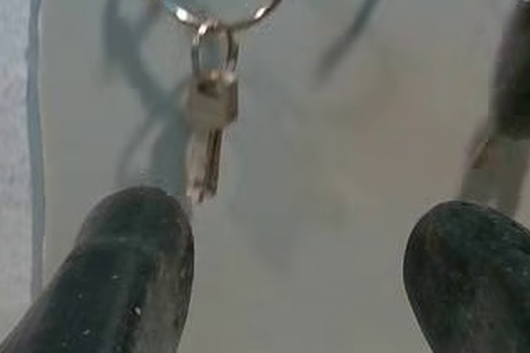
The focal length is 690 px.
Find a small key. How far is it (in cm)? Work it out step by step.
Position in the image: (216, 92)
Opposite edges: (213, 72), (213, 196)
Apparent span = 196 - 72 = 124 px
Physical span ~ 3.8 cm
Depth = focal length * physical span / apparent span = 690 * 3.8 / 124 = 21.1 cm
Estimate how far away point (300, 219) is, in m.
0.222
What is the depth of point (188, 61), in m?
0.198
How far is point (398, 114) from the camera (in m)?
0.219
